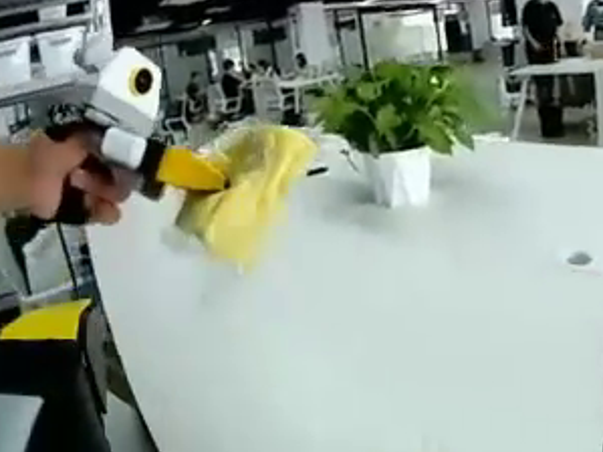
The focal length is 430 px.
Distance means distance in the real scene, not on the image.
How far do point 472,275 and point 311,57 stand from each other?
5.13 m

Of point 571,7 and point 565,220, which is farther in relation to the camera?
point 571,7

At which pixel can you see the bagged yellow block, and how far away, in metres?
(251,190), 0.255 metres

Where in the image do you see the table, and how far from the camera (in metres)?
[515, 313], 0.499 metres

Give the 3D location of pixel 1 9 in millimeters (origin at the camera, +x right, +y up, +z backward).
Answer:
(-1962, 1173, -1929)

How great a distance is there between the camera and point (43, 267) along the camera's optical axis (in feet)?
4.26

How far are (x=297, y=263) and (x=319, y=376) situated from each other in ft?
1.02

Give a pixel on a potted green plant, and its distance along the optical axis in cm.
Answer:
(400, 122), 79.3 cm

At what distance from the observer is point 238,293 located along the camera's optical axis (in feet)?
2.33

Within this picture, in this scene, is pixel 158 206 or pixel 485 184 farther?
pixel 158 206

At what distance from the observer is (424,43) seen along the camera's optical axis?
494.8cm

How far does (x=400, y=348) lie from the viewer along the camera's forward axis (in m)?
0.50

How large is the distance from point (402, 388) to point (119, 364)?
0.39 meters

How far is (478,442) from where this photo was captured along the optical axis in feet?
1.11

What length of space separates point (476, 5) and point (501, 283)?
5.39m

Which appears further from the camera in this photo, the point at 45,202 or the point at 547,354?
the point at 547,354

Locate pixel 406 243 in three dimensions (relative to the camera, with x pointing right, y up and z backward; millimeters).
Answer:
(191, -35, -771)

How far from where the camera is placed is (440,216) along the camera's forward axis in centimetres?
84.6

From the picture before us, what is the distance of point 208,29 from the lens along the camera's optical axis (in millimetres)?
5330

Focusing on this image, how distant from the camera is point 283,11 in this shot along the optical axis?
533.1 centimetres
